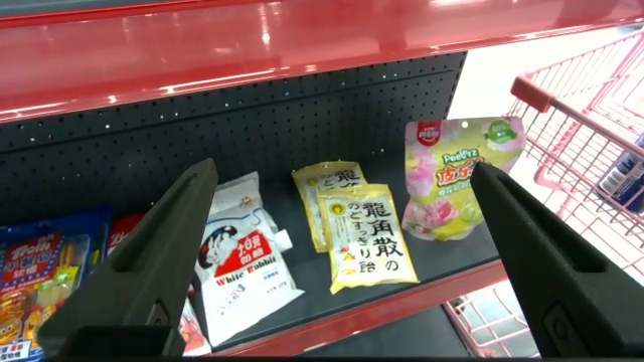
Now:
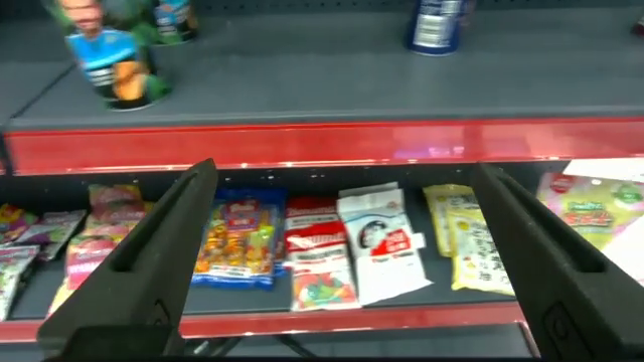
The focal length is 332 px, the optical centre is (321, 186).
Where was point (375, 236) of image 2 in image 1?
[222, 248]
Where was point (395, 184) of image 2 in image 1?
[254, 175]
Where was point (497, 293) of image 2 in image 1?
[387, 283]
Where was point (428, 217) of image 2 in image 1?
[300, 207]
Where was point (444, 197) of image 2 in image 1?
[316, 179]
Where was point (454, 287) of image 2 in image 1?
[333, 290]
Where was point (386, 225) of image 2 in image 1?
[237, 230]
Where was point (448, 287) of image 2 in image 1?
[327, 291]
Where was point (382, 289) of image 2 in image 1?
[237, 318]
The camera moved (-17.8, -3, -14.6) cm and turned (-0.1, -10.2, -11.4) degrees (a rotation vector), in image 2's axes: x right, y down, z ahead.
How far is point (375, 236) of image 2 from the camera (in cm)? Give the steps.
Match in image 1: (222, 248)
Lens distortion: small
Corrected for the turn = (222, 248) rotated by (0.1, 10.2, 11.4) degrees = (274, 231)
Shift in x = 274 - 375 = -101 px
Pixels from centre = 274 - 321 = -47 px
Depth = (focal length * move right - pixels from centre * move ahead) / shift = (332 * (-17.8) - (-47) * (-14.6)) / (-101) = (-5909.6 - 686.2) / (-101) = -6595.8 / (-101) = 65.3 cm
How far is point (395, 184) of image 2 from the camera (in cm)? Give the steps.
Match in image 1: (254, 175)
Lens distortion: small
Corrected for the turn = (254, 175) rotated by (0.1, 10.2, 11.4) degrees = (317, 168)
Shift in x = 317 - 395 = -78 px
Pixels from centre = 317 - 321 = -4 px
Depth = (focal length * move right - pixels from centre * move ahead) / shift = (332 * (-17.8) - (-4) * (-14.6)) / (-78) = (-5909.6 - 58.4) / (-78) = -5968 / (-78) = 76.5 cm
